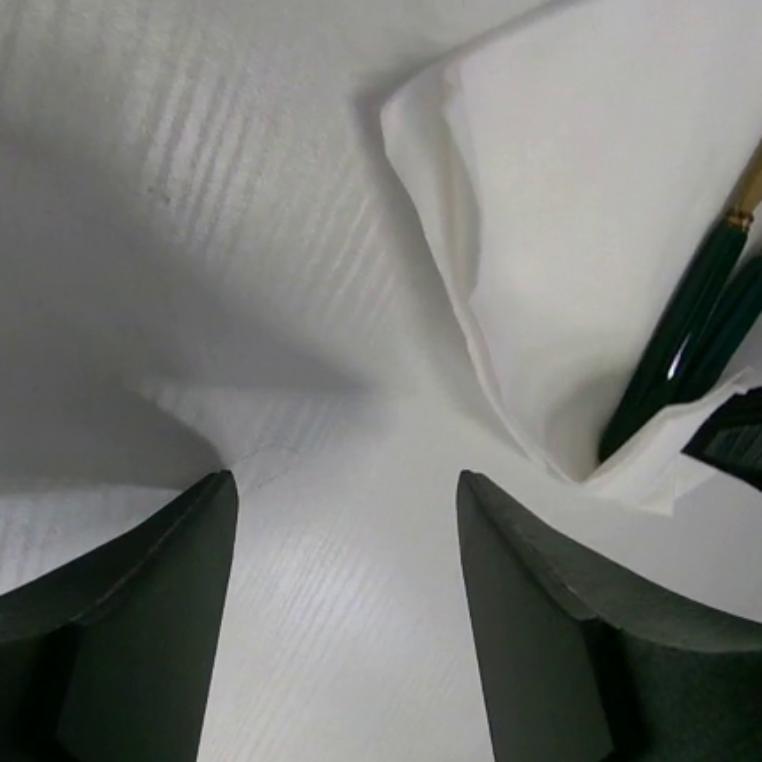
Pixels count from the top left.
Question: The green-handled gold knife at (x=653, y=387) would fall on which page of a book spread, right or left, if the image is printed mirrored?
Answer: Left

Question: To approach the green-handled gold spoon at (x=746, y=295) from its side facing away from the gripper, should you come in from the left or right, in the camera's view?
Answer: Right

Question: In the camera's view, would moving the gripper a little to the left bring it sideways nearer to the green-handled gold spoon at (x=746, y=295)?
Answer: No

